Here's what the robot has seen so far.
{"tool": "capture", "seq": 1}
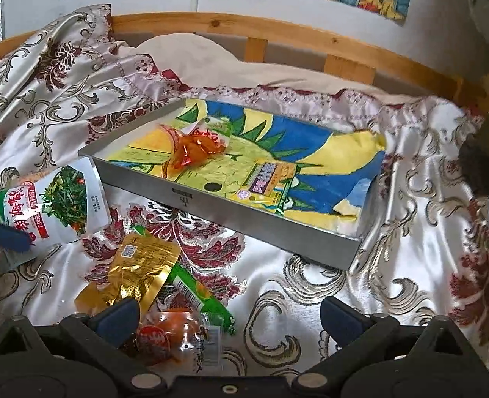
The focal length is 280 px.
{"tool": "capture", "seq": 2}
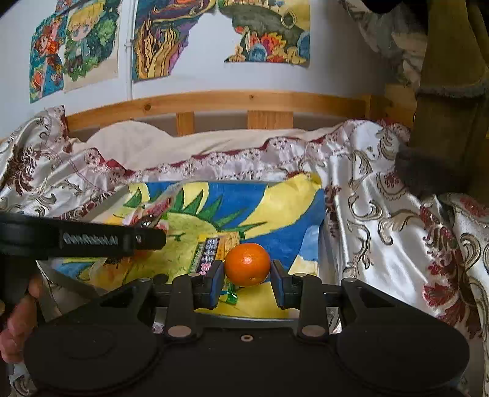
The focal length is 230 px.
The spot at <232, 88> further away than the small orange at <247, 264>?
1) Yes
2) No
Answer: 1
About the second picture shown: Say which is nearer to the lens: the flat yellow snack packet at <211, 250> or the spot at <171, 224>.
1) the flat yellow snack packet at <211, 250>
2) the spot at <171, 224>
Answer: 1
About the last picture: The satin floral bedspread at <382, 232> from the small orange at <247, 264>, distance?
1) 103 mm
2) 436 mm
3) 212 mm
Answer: 3
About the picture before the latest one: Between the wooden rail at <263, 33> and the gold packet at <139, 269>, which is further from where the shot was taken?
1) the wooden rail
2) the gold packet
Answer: 1
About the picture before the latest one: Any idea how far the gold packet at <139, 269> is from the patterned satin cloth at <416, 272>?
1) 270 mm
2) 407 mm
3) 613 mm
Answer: 1
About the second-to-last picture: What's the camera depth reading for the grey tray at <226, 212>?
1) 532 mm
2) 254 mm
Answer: 2
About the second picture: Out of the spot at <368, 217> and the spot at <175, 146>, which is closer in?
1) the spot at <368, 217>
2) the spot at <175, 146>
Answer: 1
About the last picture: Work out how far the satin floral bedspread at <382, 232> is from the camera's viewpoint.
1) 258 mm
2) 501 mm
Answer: 1
